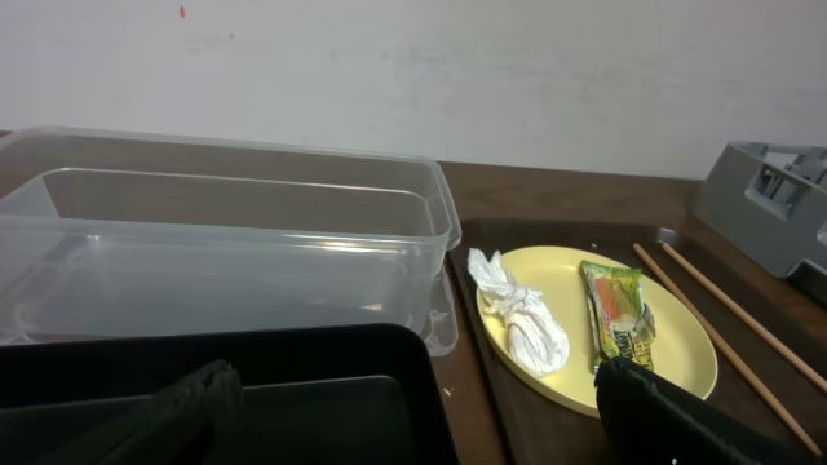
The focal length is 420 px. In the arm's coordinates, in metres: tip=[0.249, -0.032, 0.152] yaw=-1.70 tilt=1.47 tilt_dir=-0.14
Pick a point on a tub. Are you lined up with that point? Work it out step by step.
Tub: pixel (234, 246)
Going straight down, the gripper lands: below the image
Offset right in the image: about -0.098 m
Offset up in the image: about 0.139 m
Image right, in the arm's axes = (cos(yaw), sin(yaw)) = (cos(-1.70), sin(-1.70)) = (-0.129, -0.992)
Image up, in the arm's axes = (-sin(yaw), cos(yaw)) = (0.992, -0.129)
Move = offset right * image right + offset up * image up = -0.098 * (-0.129, -0.992) + 0.139 * (0.992, -0.129) = (0.151, 0.079) m
New position = tip + move = (0.249, -0.032) + (0.151, 0.079) = (0.400, 0.047) m
Length of the move = sqrt(0.151^2 + 0.079^2) = 0.170 m
Lined up (within 0.02 m)? 0.170 >= 0.02, so no
